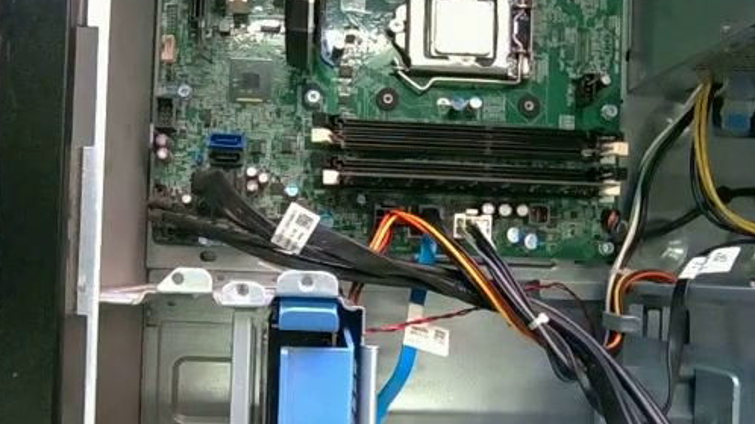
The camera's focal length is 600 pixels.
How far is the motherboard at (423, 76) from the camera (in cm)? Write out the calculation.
Physical size ≈ 24.3 cm
Edge pixels: (157, 74), (621, 78)
Size in pixels = sqrt((621 - 157)^2 + (78 - 74)^2) = 464 px
Distance = focal length * physical size / size in pixels = 600 * 24.3 / 464 = 31.4 cm
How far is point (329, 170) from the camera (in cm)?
29.2
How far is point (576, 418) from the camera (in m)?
0.33
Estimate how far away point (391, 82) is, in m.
0.31
